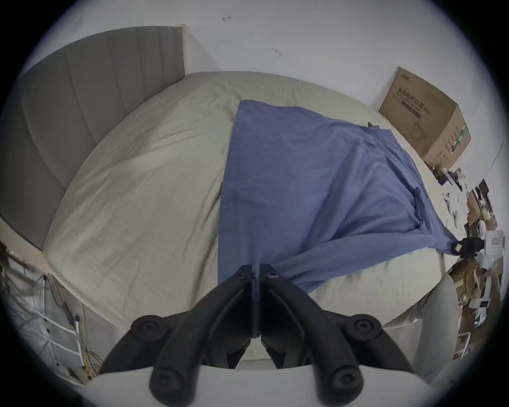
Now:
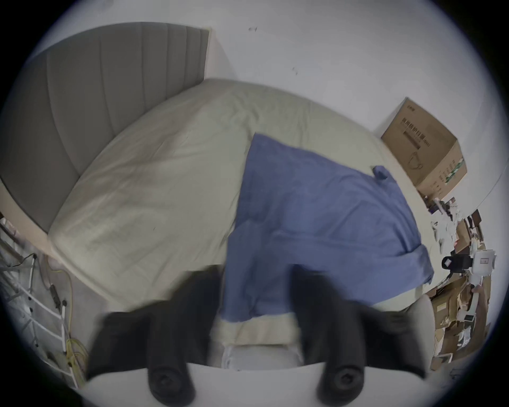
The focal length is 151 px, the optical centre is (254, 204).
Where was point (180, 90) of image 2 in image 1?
[161, 89]
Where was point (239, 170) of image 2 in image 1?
[220, 151]
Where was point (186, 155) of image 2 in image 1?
[162, 146]
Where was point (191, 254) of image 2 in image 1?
[166, 254]
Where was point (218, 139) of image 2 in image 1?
[197, 125]
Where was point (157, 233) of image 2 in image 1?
[130, 234]
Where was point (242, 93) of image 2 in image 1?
[224, 80]
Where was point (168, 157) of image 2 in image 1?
[144, 152]
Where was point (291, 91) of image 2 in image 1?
[276, 73]
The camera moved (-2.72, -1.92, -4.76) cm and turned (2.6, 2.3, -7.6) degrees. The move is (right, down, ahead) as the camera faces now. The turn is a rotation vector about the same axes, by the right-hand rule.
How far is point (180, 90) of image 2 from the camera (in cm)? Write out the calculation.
In image 1: (161, 89)
Lens distortion: too large to triangulate
Estimated depth ≈ 53.2 cm
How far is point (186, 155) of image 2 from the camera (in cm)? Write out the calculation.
In image 1: (162, 146)
Lens distortion: too large to triangulate
Estimated depth ≈ 28.7 cm
